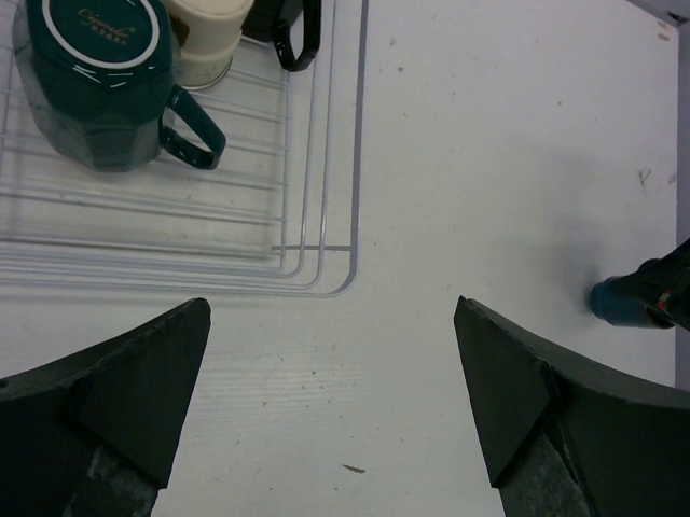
depth separation the spot at (254,485) to the spot at (632,105):
26.5 cm
depth separation the spot at (5,360) to the spot at (277,78):
9.0 cm
depth separation the spot at (74,480) to the spot at (7,373):
19.9 cm
the spot at (108,489) camera range:
9.3 cm
est. distance the spot at (7,373) to the spot at (74,480):
26.9 cm
